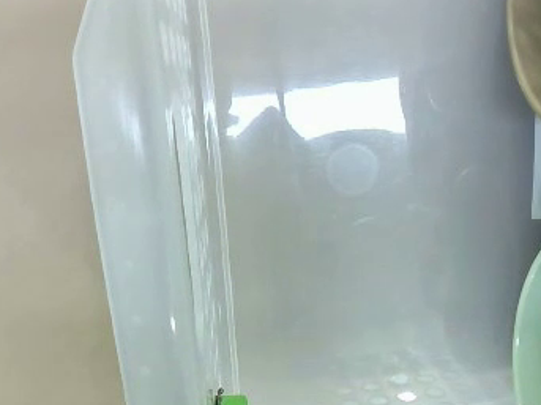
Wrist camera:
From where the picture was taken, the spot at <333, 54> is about 0.184 m away.
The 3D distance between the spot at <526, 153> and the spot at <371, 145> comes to 0.061 m.
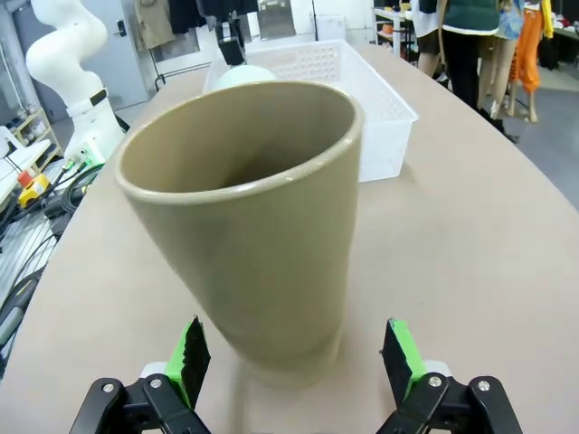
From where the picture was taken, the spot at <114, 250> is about 0.307 m away.
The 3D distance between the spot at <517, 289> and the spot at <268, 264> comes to 0.221 m.
